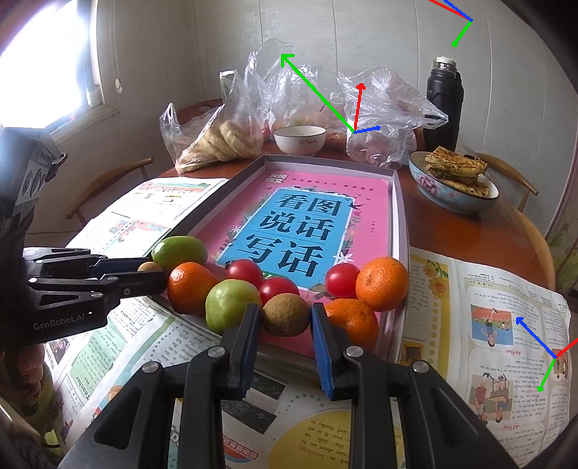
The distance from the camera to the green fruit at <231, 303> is 12.5 centimeters.
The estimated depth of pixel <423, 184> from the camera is 28.9 centimeters.
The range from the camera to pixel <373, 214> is 26.1 centimeters.
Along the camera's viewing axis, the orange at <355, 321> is 12.1 centimeters out.
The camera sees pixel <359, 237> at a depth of 23.0 centimeters.
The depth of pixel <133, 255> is 25.2 centimeters.
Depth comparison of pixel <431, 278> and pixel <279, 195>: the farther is pixel <279, 195>.
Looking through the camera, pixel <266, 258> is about 21.7 centimeters away.
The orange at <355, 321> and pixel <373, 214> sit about 18.0 centimeters from each other.
